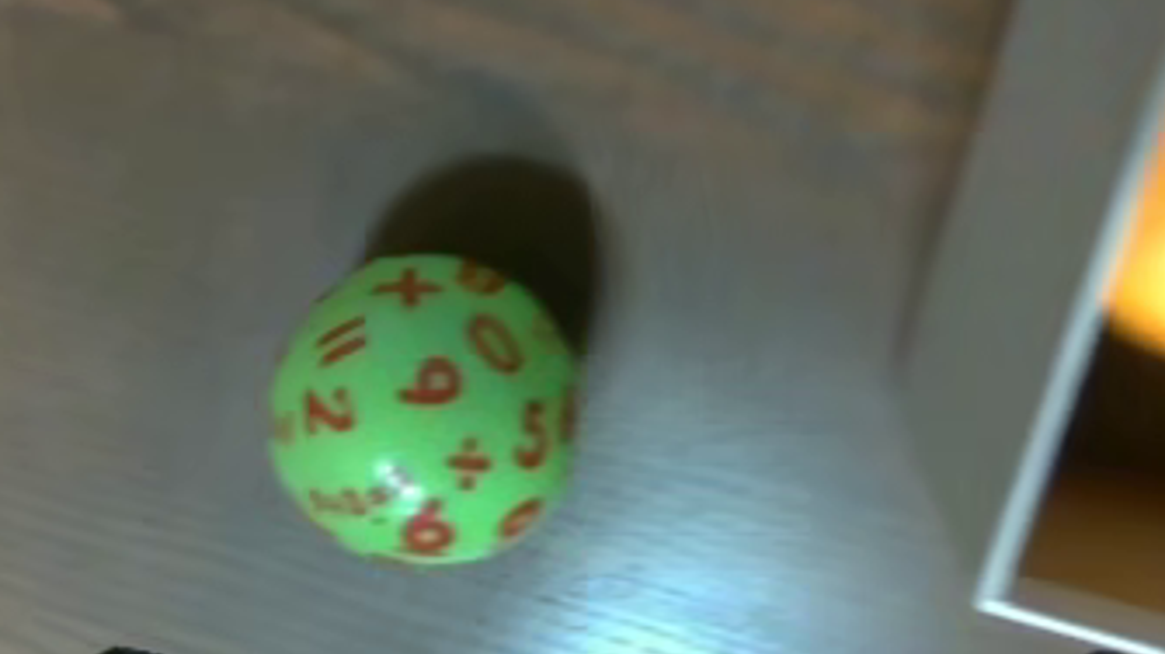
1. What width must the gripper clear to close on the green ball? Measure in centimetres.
6.0 centimetres
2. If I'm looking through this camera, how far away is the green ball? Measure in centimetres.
21.4 centimetres
